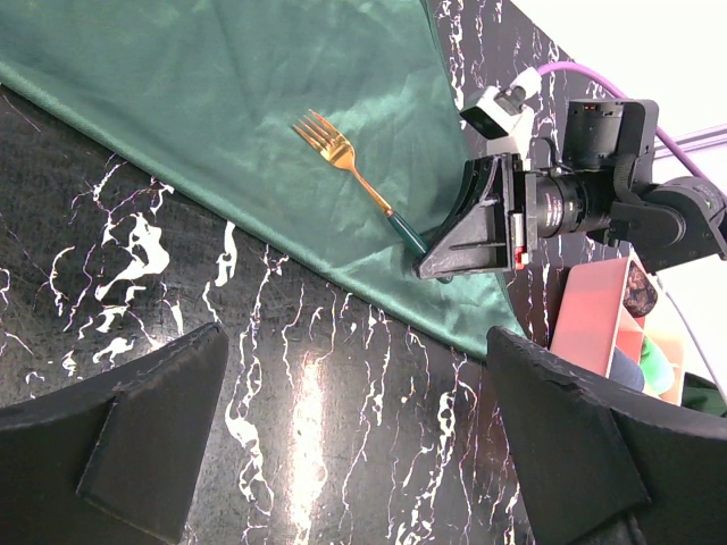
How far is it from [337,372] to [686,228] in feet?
0.990

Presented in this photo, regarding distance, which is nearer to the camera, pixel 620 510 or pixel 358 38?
pixel 620 510

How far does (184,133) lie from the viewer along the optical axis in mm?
297

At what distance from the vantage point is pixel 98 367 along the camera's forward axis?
10.31 inches

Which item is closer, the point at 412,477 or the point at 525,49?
the point at 412,477

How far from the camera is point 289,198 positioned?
346 mm

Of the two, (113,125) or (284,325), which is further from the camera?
(284,325)

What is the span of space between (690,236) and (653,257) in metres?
0.030

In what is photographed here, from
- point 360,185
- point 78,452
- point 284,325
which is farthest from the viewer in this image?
point 360,185

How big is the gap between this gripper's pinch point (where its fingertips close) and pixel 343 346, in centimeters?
22.9

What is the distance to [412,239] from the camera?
40.7cm

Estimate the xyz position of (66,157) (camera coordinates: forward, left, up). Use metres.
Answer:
(0.258, 0.176, 0.070)

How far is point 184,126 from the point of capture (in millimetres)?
298

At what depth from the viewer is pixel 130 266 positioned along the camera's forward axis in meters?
0.276

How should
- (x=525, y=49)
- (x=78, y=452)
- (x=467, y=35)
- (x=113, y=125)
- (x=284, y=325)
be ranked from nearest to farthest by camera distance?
1. (x=78, y=452)
2. (x=113, y=125)
3. (x=284, y=325)
4. (x=467, y=35)
5. (x=525, y=49)

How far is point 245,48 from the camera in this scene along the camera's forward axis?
0.330m

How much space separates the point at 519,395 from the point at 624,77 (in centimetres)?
79.7

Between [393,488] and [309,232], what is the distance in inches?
9.54

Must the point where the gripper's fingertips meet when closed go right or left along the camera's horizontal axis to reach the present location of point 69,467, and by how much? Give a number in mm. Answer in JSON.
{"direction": "left", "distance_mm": 43}

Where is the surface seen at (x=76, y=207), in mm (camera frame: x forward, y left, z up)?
(259, 171, 41)

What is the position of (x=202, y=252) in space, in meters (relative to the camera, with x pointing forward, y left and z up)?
(0.305, 0.112, 0.017)

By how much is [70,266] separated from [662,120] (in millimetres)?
977

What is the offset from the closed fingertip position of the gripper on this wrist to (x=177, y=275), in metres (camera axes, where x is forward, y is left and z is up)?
(0.144, 0.123, 0.020)

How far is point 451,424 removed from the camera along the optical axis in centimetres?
45.2

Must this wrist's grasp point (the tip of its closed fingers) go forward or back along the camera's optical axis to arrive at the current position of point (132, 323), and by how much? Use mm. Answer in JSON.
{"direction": "forward", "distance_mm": 126}

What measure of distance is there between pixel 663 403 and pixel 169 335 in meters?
0.276

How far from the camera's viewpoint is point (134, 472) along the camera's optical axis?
0.087m
